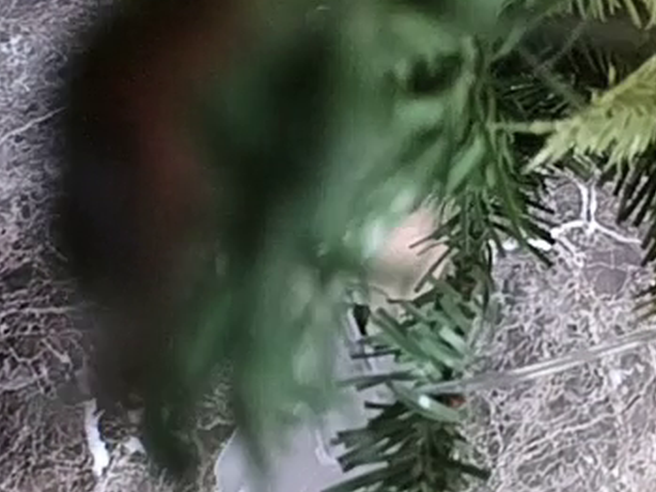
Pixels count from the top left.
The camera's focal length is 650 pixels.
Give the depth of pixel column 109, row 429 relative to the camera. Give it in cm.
about 21.3 centimetres

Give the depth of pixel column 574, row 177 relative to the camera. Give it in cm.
about 36.1 centimetres

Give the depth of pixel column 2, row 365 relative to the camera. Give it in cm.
about 20.5 centimetres

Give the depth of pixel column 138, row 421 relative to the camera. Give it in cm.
about 21.8 centimetres

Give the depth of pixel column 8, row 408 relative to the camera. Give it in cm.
about 20.1 centimetres

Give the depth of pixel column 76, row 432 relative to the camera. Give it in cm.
about 20.7 centimetres

